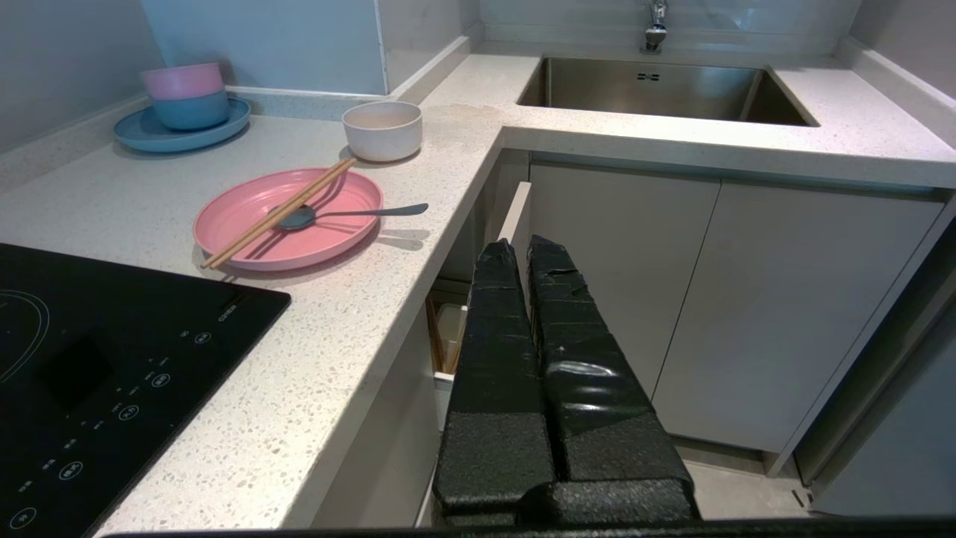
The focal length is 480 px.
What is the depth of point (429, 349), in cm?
65.0
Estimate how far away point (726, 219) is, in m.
0.82
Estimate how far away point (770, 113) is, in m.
1.02
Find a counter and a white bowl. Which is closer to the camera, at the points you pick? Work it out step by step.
Counter: pixel (313, 373), depth ≈ 37.8 cm
White bowl: pixel (382, 131), depth ≈ 63.6 cm
Compare the depths: 37.8 < 63.6
Answer: counter
